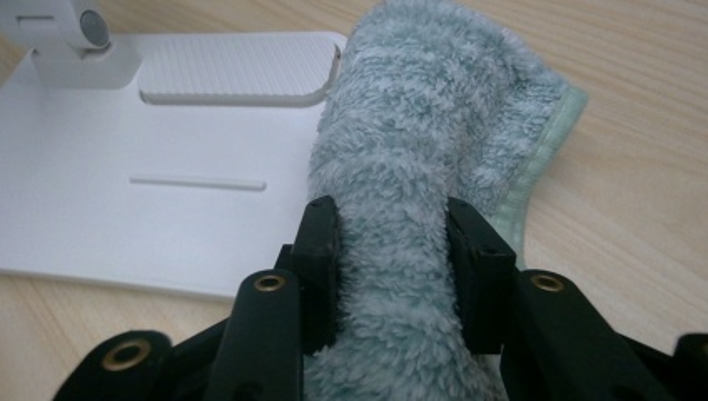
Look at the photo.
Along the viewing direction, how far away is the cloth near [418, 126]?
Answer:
3.4in
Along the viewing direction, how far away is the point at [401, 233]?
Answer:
2.9in
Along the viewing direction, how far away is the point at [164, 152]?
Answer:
6.3in
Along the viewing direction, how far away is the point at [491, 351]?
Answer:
2.7in
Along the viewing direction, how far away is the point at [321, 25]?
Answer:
7.8in
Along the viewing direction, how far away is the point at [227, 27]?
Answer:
8.1in
